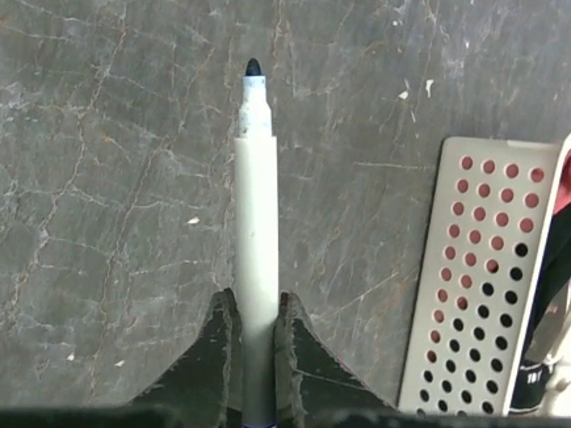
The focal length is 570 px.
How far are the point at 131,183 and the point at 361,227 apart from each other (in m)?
0.156

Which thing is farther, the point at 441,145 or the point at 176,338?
the point at 441,145

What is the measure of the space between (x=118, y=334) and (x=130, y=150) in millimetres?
82

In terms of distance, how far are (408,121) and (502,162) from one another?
0.061 metres

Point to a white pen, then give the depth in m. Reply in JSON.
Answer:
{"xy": [256, 204], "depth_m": 0.119}

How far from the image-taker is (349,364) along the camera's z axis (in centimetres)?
36.9

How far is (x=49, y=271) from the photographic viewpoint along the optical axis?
0.221 metres

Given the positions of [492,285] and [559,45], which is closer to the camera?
[492,285]

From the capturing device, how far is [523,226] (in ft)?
1.100

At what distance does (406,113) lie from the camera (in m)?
0.350

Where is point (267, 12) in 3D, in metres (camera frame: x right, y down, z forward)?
(-0.009, -0.093, 0.265)

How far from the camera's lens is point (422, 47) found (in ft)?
1.135

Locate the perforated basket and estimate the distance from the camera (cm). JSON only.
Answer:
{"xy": [487, 282], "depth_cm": 35.5}

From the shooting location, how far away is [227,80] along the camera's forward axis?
258 millimetres

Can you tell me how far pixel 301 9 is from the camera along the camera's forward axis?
0.278 meters

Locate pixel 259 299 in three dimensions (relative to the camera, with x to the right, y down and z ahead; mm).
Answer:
(-6, 19, 122)

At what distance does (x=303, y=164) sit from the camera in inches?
11.87

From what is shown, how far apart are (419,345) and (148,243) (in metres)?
0.227

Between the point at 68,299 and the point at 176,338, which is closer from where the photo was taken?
the point at 68,299
